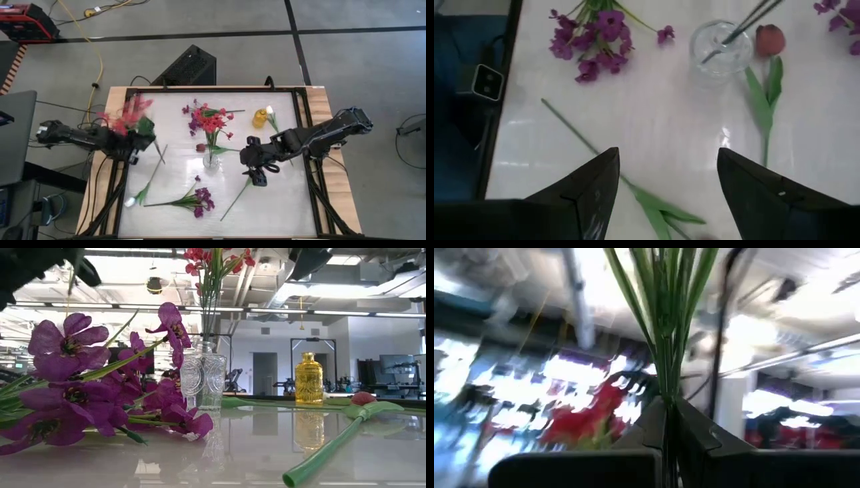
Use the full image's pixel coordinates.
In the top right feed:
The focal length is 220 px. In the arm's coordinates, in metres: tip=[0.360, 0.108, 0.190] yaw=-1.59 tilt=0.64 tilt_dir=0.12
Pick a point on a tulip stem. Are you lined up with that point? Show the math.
Tulip stem: pixel (591, 148)
Spot straight below the gripper: (672, 172)
Error right in the image ~ -0.113 m
Error up in the image ~ 0.032 m
Image right, in the arm's axes = (cos(yaw), sin(yaw)) = (cos(-1.59), sin(-1.59)) = (-0.019, -1.000)
Image up, in the arm's axes = (-sin(yaw), cos(yaw)) = (1.000, -0.019)
Move = error right * image right + error up * image up = -0.113 * (-0.019, -1.000) + 0.032 * (1.000, -0.019) = (0.034, 0.112) m
Target = tip + move = (0.360, 0.108) + (0.034, 0.112) = (0.394, 0.220) m
Distance to move = sqrt(0.034**2 + 0.112**2) = 0.117 m
Lined up (within 0.02 m)? 0.117 >= 0.02, so no
